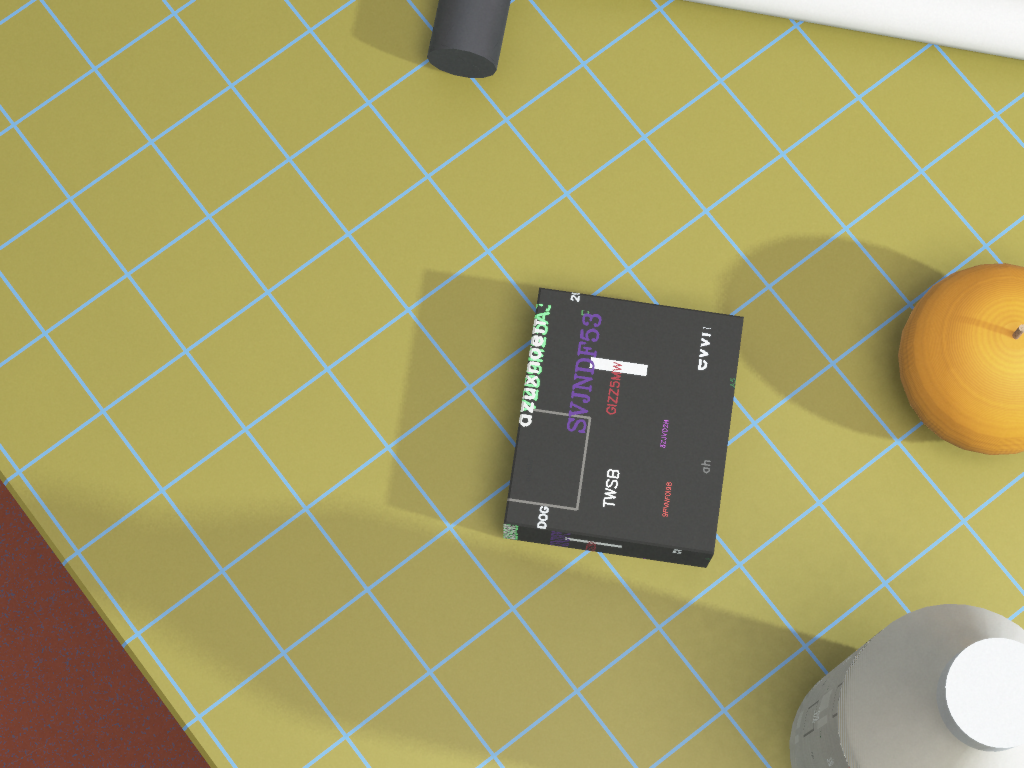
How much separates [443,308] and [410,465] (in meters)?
0.061

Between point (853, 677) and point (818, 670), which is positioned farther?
point (818, 670)

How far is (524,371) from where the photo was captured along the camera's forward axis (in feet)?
2.711

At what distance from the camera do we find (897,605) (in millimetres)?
806

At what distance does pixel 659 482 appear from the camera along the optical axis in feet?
2.576

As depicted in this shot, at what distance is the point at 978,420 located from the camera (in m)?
0.772

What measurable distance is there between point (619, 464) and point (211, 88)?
0.220 metres

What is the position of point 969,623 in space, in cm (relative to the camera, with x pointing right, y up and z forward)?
(13.5, -7.1, 65.4)

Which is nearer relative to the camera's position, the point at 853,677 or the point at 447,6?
the point at 853,677

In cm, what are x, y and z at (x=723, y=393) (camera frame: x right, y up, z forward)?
(7.6, -0.3, 79.3)

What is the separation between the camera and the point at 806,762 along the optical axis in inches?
29.69

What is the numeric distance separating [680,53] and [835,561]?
0.674 ft

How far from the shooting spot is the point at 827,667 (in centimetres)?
80.0

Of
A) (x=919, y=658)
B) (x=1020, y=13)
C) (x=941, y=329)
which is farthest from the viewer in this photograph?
(x=1020, y=13)

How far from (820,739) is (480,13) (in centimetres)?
30.1

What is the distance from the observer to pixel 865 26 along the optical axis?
845 mm

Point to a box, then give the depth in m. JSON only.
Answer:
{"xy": [624, 428], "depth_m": 0.790}

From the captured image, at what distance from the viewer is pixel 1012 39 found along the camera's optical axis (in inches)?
32.98
